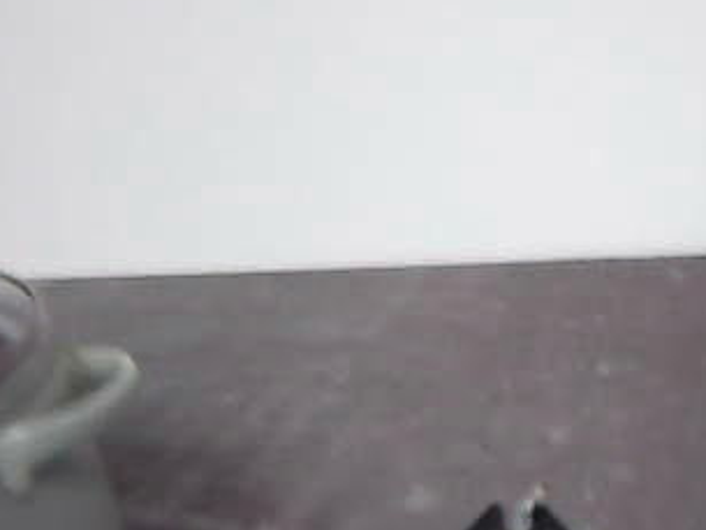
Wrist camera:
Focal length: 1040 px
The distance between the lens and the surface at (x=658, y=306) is 27.0 in.
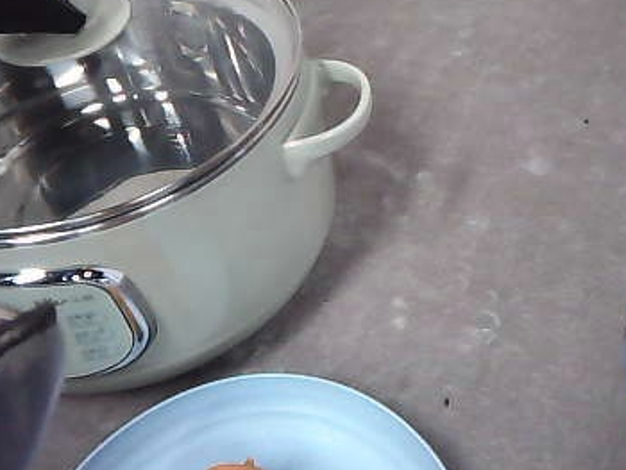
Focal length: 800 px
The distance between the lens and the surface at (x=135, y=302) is 14.7 in.
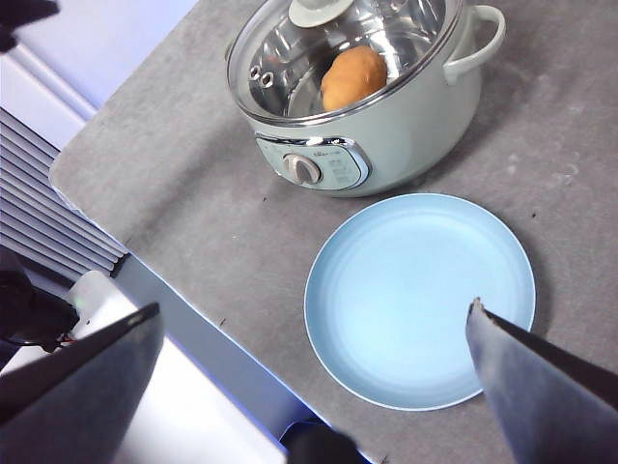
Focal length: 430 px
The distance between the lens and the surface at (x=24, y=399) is 3.0 in.
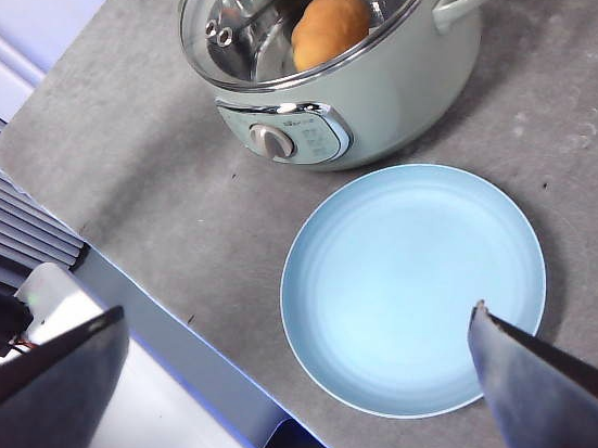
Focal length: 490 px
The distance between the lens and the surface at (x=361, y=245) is 16.5 in.
